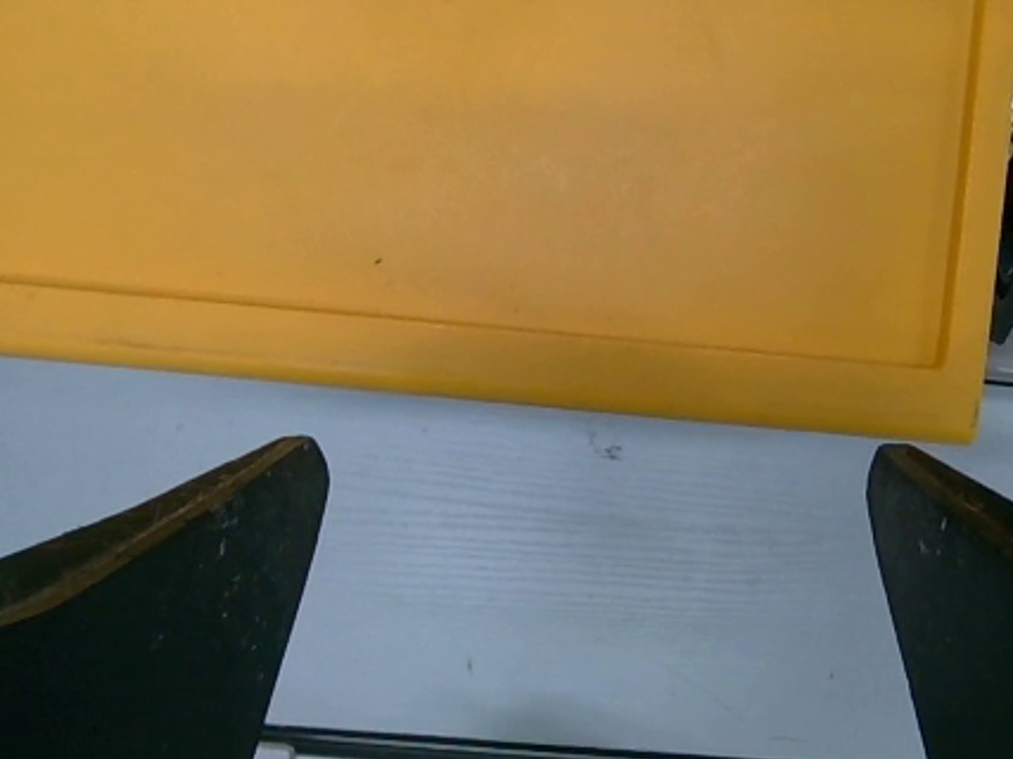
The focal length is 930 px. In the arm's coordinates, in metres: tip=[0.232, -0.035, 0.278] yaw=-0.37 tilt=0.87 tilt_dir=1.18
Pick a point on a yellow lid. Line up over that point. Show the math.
Yellow lid: pixel (542, 86)
Where the gripper would land: (601, 434)
Error right in the image ≈ -0.013 m
Error up in the image ≈ 0.069 m
Image right, in the arm's axes = (cos(yaw), sin(yaw)) = (cos(-0.37), sin(-0.37)) = (0.932, -0.362)
Image up, in the arm's axes = (-sin(yaw), cos(yaw)) = (0.362, 0.932)
Move = error right × image right + error up × image up = -0.013 × (0.932, -0.362) + 0.069 × (0.362, 0.932) = (0.013, 0.069) m
Target = tip + move = (0.232, -0.035) + (0.013, 0.069) = (0.245, 0.034) m
Distance to move = √(0.013² + 0.069²) = 0.070 m
Lined up before the move (within 0.02 m)? 0.070 ≥ 0.02, so no
